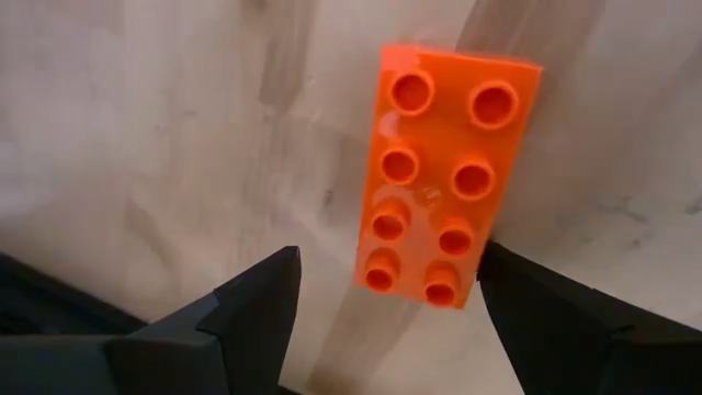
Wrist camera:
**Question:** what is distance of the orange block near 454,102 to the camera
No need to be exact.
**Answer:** 3 inches

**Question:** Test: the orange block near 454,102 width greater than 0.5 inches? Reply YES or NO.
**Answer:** YES

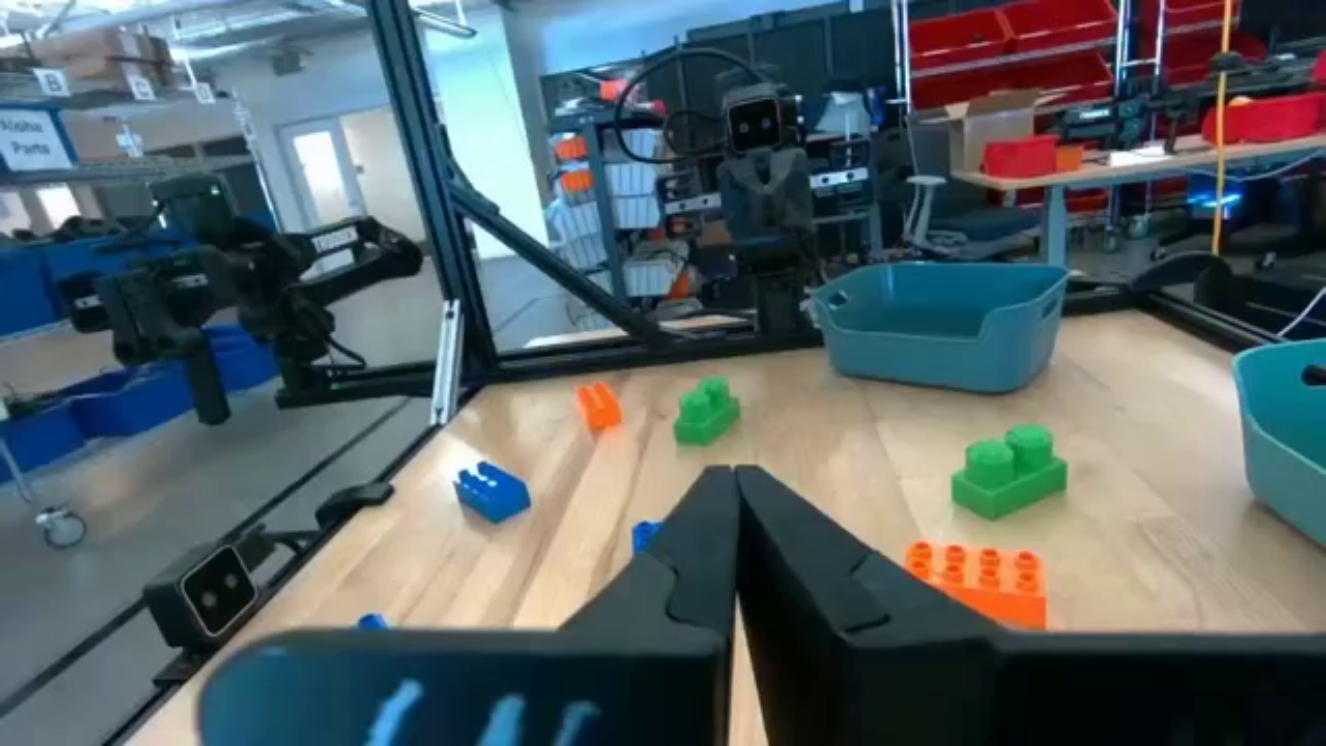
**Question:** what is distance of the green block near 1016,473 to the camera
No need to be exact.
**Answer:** 16 inches

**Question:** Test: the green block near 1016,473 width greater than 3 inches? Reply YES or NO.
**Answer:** NO

